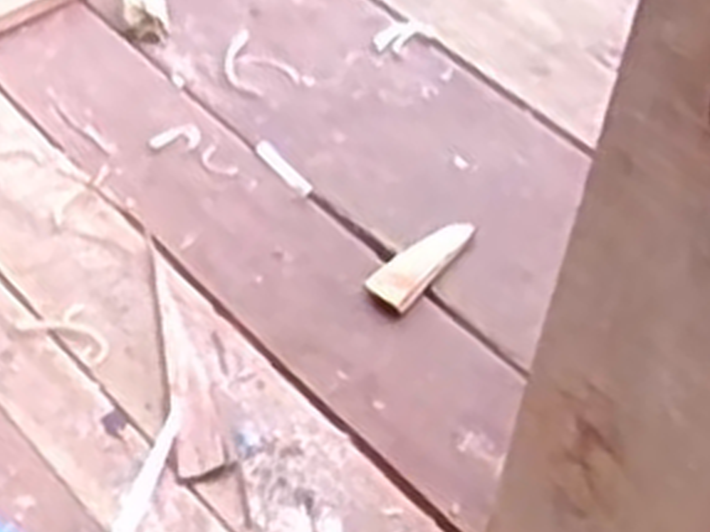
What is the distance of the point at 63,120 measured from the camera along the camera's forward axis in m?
1.005

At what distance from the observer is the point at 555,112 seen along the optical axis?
108.4cm

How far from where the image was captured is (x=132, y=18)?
111.4 centimetres

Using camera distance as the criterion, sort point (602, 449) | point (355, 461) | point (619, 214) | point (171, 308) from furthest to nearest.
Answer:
point (171, 308), point (355, 461), point (602, 449), point (619, 214)

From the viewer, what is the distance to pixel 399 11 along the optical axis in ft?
3.881

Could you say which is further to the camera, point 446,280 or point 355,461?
point 446,280

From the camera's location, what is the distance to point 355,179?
3.239 feet

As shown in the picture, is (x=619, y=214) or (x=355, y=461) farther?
(x=355, y=461)

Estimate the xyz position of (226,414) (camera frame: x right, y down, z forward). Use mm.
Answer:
(-69, 80, 790)

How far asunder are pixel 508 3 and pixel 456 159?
0.248m

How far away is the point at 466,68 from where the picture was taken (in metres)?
1.115

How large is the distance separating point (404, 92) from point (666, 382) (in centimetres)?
63.7

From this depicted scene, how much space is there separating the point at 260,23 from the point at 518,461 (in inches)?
26.16

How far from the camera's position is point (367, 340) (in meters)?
0.844

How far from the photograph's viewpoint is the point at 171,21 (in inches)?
43.57

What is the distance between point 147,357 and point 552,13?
0.519 metres

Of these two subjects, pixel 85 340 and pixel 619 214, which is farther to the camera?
pixel 85 340

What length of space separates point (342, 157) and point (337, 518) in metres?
0.335

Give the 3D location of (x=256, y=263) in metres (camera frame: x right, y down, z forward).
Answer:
(-0.060, -0.001, 0.894)

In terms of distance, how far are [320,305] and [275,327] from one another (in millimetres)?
35

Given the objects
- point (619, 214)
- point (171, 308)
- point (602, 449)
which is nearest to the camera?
point (619, 214)

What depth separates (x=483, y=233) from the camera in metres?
0.953

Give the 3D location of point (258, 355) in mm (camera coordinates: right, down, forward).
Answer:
(-55, 50, 831)
